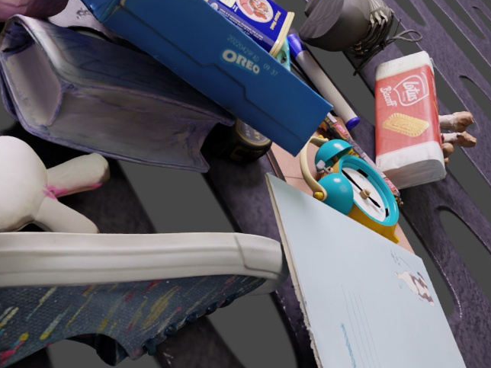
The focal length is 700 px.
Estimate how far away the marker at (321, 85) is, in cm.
84.8
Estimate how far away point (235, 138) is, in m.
0.639
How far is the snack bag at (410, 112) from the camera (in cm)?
84.8
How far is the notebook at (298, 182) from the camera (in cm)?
72.3
